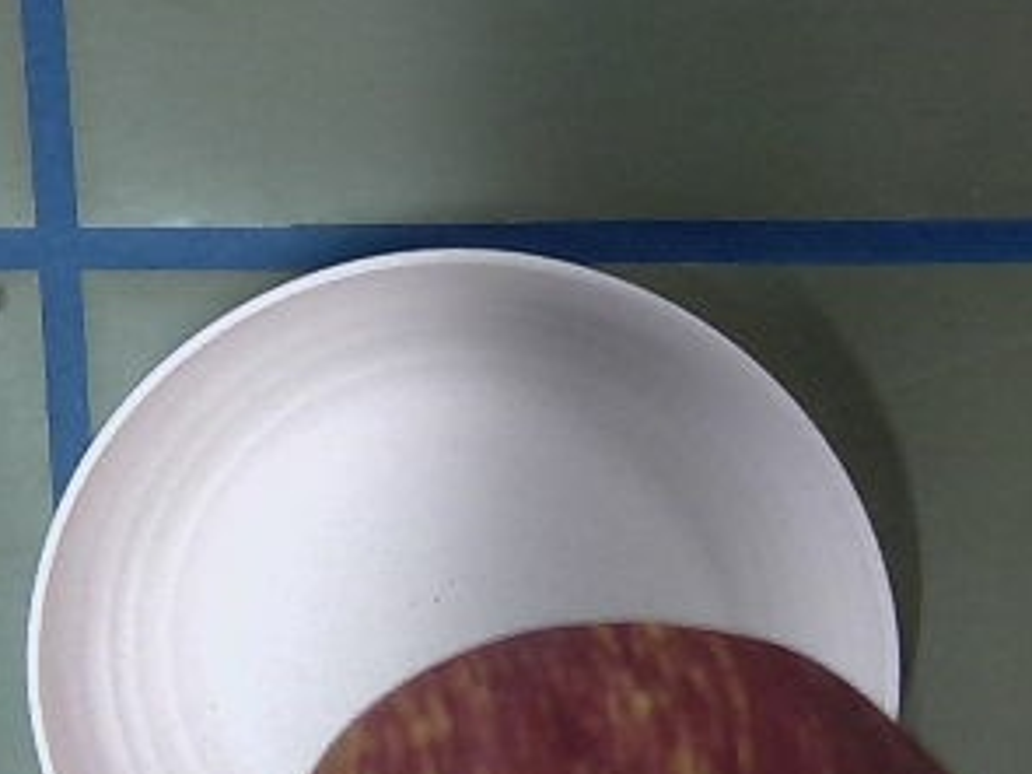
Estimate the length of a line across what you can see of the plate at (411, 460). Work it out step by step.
True span ≈ 19.0 cm
Opposite edges: (32, 702), (806, 416)
Span in the image = √((806 - 32)² + (702 - 416)²) = 825 px
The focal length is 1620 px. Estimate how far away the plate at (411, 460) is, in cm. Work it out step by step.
Depth = focal length × true span / span in the image = 1620 × 19.0 / 825 = 37.3 cm
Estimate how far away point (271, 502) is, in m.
0.389
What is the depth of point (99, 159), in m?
0.380
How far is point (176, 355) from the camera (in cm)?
36.0
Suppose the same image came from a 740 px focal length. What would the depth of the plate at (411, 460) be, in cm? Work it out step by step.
Depth = focal length × true span / span in the image = 740 × 19.0 / 825 = 17.0 cm
